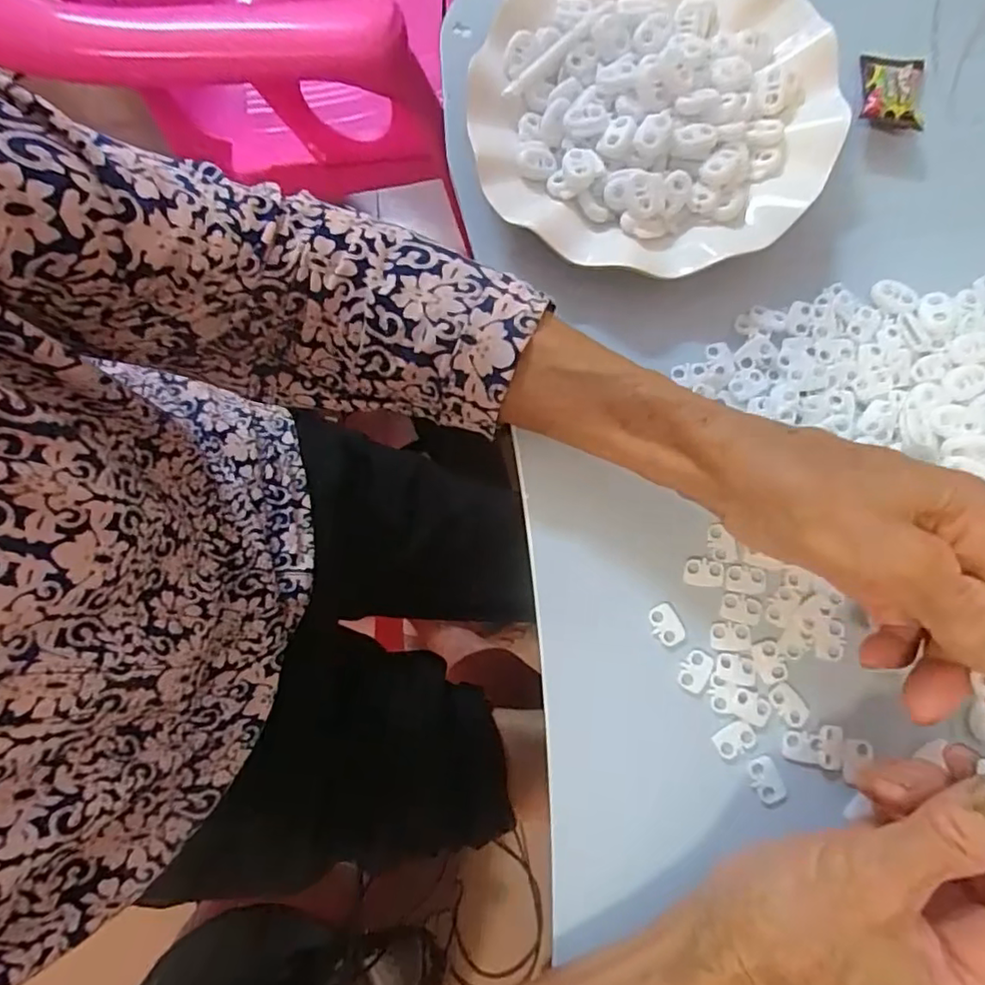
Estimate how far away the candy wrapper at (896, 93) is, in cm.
31.5
